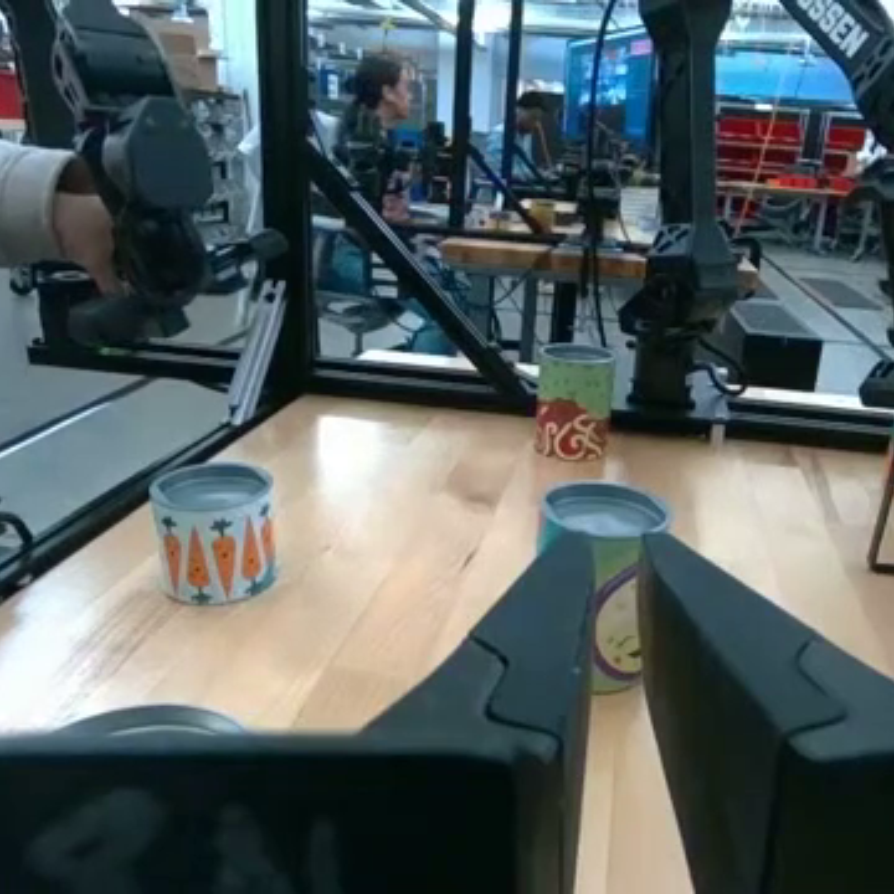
Suppose the planner flips the frame vertically. Which side, right or left, holds the carrot can near column 207, row 497?
Answer:
Left.
If one sentence says the carrot can near column 207, row 497 is not left of centre and another says the carrot can near column 207, row 497 is not right of centre, which sentence is wrong, the second or the first?
Answer:
The first.
